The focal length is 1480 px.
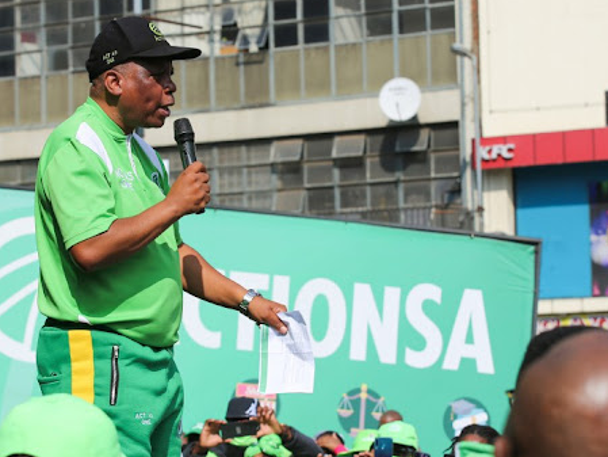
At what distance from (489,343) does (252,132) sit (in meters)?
16.0

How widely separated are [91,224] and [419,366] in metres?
8.52

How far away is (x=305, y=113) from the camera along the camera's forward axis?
28014mm

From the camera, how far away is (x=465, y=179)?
27.1 metres

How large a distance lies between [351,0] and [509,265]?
15609 mm

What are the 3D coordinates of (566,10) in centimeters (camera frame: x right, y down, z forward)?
(477, -396, 2699)

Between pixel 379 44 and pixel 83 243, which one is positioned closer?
pixel 83 243

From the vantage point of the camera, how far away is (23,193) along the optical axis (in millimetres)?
11592

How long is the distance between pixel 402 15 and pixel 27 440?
25.7 metres

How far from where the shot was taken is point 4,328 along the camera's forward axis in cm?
1122

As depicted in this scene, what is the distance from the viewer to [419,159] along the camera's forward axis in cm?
2748

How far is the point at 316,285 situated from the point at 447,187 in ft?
50.3

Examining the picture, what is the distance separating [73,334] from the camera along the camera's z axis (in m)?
4.14

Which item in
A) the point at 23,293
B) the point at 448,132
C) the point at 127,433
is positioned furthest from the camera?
the point at 448,132

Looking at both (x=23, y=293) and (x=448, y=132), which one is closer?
(x=23, y=293)

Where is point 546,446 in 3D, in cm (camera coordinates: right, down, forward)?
(26, 24, 162)

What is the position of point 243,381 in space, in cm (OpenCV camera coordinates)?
(-49, 122, 1182)

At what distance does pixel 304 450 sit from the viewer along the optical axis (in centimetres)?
1062

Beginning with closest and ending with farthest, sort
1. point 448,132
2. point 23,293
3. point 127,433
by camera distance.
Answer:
point 127,433 < point 23,293 < point 448,132

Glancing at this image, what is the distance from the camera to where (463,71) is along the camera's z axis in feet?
89.3

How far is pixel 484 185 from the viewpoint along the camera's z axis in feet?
89.4

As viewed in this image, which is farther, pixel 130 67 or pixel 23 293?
pixel 23 293

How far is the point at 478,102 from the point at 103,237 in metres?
23.7
